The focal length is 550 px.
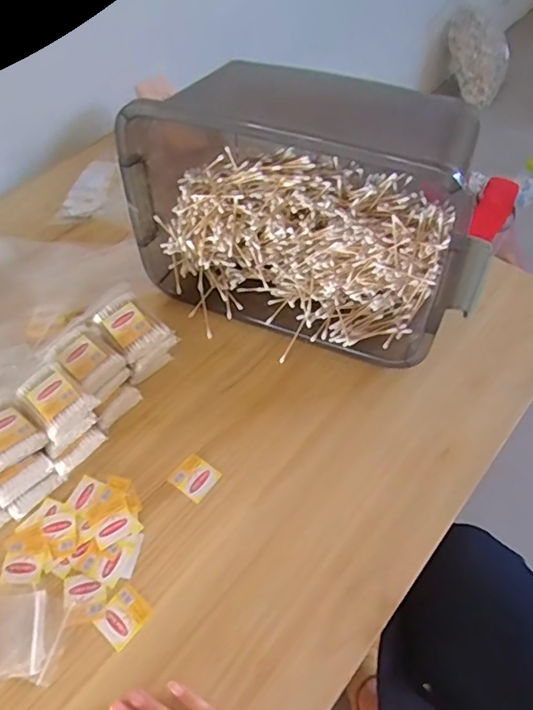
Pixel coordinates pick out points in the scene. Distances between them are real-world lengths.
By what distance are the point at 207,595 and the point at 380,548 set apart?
0.172 m

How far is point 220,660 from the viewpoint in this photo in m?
0.478

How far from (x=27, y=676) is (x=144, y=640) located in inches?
3.97

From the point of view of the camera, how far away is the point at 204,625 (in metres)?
0.497

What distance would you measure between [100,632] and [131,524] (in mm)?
97

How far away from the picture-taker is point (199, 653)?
482 mm

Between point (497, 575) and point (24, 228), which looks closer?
point (497, 575)

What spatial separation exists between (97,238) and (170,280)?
0.166 metres

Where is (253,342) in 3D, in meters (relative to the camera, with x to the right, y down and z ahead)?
(-0.015, -0.015, 0.681)

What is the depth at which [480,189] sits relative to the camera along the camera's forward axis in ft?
4.348

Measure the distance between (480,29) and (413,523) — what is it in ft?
6.588

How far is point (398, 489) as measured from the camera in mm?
576

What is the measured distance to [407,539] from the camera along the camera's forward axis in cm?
54.3

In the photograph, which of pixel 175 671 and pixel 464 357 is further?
pixel 464 357

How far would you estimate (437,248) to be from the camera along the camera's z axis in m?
0.625

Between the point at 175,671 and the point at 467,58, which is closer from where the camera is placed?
the point at 175,671

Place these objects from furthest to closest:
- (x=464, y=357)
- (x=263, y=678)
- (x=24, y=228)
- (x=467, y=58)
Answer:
(x=467, y=58), (x=24, y=228), (x=464, y=357), (x=263, y=678)

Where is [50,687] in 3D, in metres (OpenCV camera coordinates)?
(-0.185, 0.284, 0.474)

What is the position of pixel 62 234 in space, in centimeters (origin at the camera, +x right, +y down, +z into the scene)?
(-29.5, -17.5, 80.2)

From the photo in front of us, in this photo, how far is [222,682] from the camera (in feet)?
1.528

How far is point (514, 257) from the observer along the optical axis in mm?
1447

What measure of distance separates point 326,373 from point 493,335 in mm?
206

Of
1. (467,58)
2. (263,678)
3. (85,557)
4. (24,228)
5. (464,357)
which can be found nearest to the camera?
(263,678)
